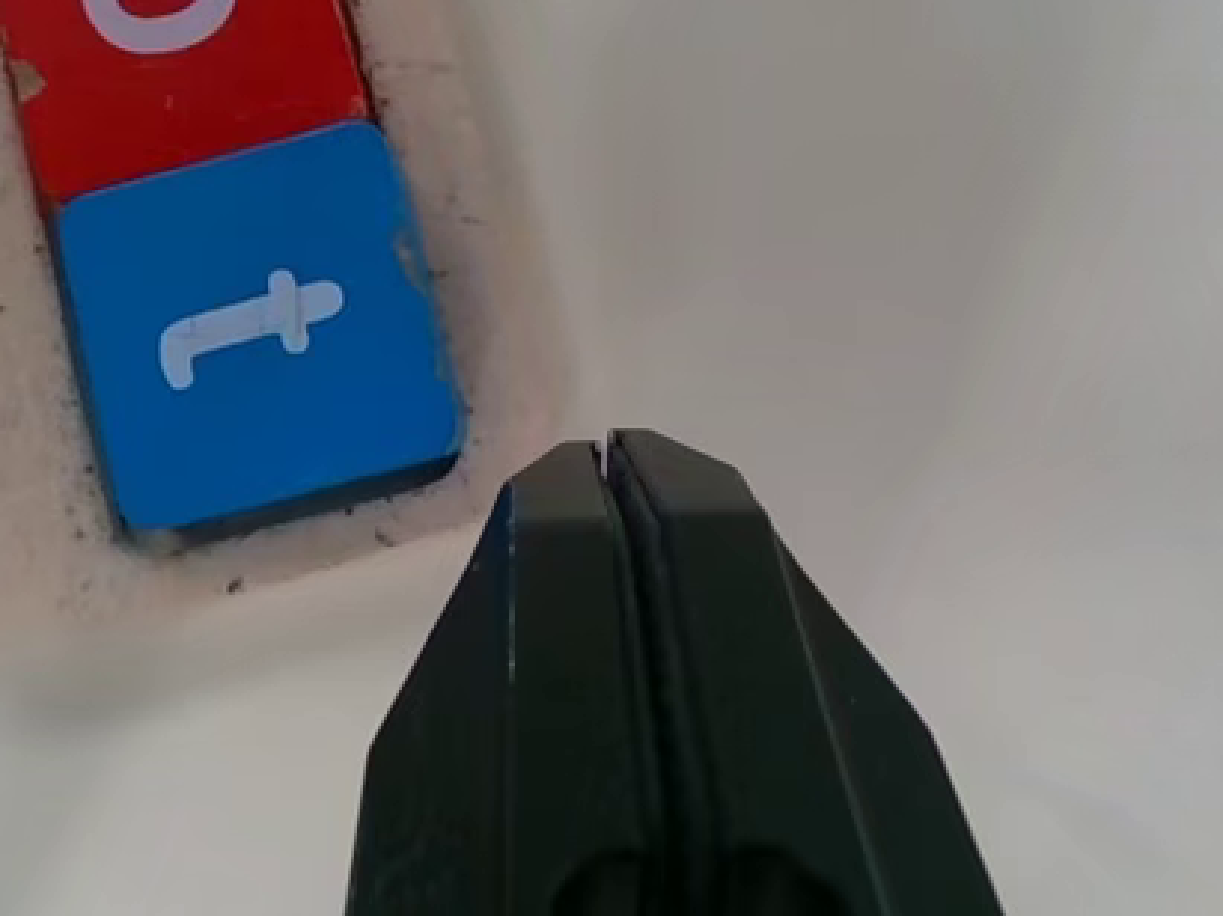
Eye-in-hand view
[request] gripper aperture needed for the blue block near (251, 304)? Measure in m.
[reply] ~0.032 meters.
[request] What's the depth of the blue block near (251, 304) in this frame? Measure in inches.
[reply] ~4.2 inches.
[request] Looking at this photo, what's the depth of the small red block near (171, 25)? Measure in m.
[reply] ~0.112 meters.
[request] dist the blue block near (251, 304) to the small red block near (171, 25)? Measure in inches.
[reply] ~1.2 inches.
